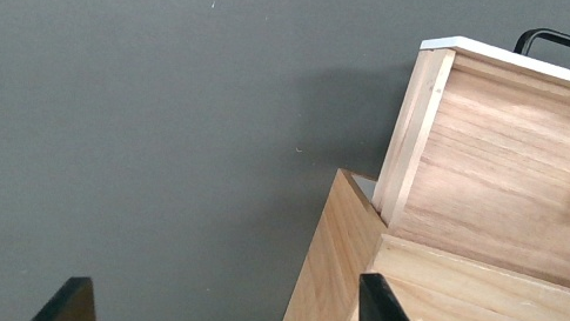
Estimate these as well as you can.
lateral correction for the drawer seen at x=500, y=164: right 9.9 in
remaining fingertip advance to the drawer seen at x=500, y=164: 11.4 in
